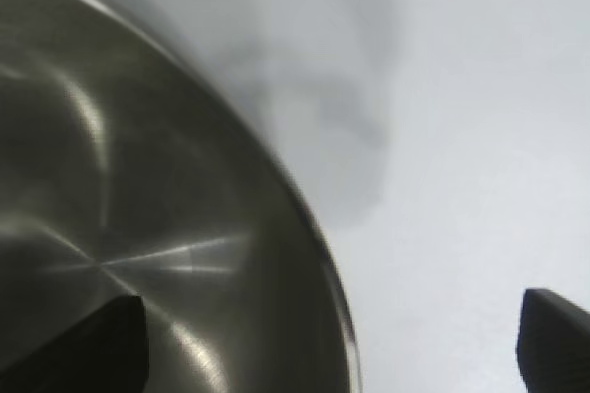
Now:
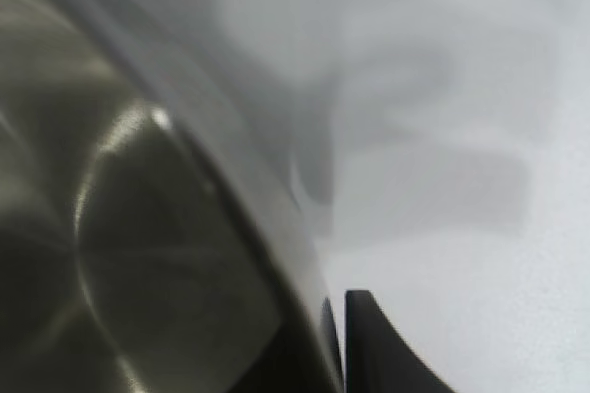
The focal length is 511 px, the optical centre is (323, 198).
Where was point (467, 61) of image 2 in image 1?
[366, 89]
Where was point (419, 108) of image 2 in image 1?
[334, 122]
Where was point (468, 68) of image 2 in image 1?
[367, 94]
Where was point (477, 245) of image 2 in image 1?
[380, 224]
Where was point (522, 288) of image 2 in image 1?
[414, 256]
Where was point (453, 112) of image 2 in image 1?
[358, 125]
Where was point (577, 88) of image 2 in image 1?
[441, 108]
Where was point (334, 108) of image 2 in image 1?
[272, 122]
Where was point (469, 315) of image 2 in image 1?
[377, 279]
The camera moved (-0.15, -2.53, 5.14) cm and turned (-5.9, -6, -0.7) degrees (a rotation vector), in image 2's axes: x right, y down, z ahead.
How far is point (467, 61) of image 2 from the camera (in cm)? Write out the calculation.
Same point in image 1: (366, 89)
Lens distortion: small
With the camera's turn undone = (366, 89) rotated by (5.9, 6, 0.7) degrees = (424, 31)
Disparity in x = 424 − 467 = -43 px
Pixels from centre = 424 − 323 = 101 px
Depth = (focal length × move right − pixels from centre × move ahead) ÷ disparity = (511 × (-0.15) − 101 × 5.14) ÷ (-43) = (-76.65 − 519.14) ÷ (-43) = -595.79 ÷ (-43) = 13.9 cm
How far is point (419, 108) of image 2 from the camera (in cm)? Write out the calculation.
Same point in image 1: (334, 122)
Lens distortion: small
With the camera's turn undone = (334, 122) rotated by (5.9, 6, 0.7) degrees = (390, 67)
Disparity in y = 67 − 108 = -41 px
Pixels from centre = 67 − 198 = -131 px
Depth = (focal length × move down − pixels from centre × move ahead) ÷ disparity = (511 × (-2.53) − (-131) × 5.14) ÷ (-41) = (-1292.83 − (-673.34)) ÷ (-41) = -619.49 ÷ (-41) = 15.1 cm
